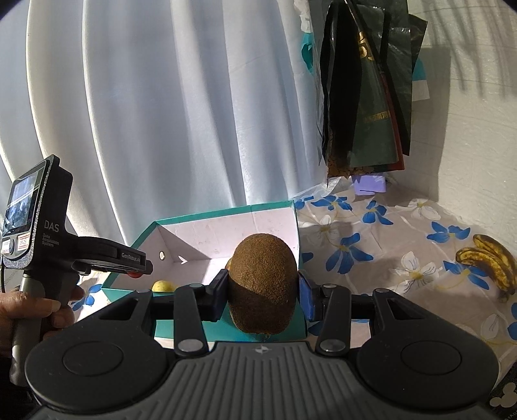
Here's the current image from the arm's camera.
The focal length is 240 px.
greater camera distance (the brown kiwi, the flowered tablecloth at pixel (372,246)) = flowered tablecloth
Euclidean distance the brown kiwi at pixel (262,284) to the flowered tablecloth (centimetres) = 37.8
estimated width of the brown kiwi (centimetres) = 3.4
